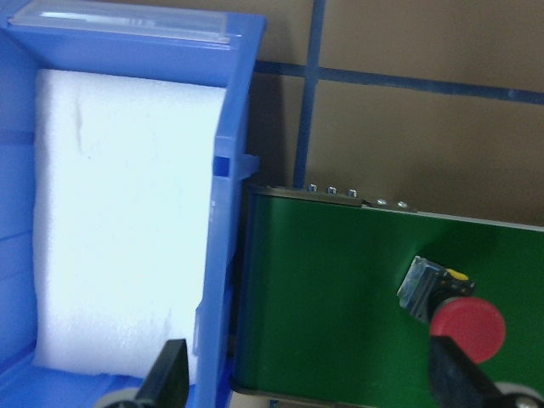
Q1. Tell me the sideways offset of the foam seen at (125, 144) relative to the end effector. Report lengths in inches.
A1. left: 5.3

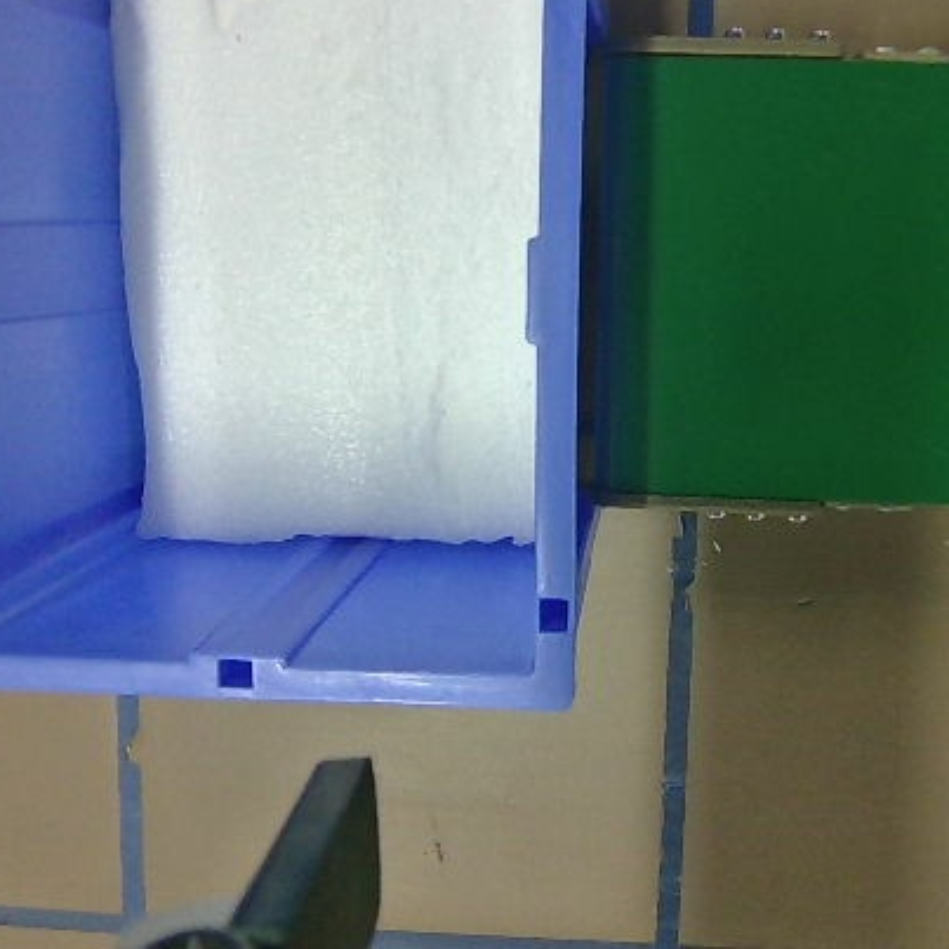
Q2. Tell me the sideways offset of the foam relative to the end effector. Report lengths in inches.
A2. left: 4.6

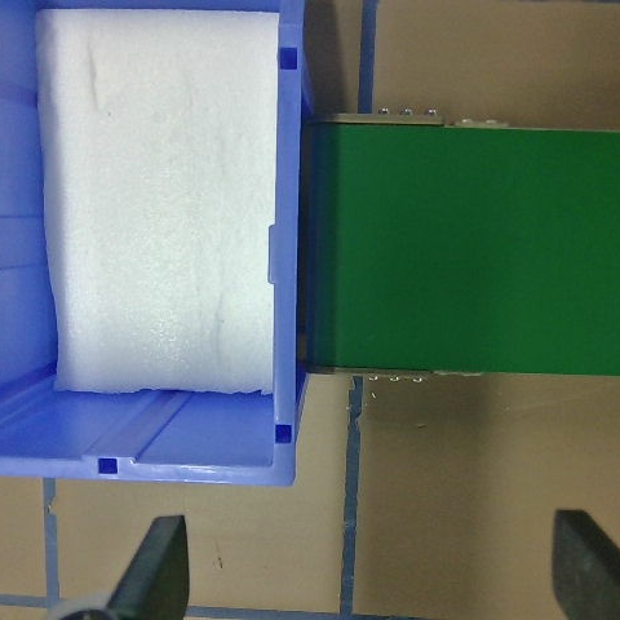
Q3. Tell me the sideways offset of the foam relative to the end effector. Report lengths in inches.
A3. left: 4.7

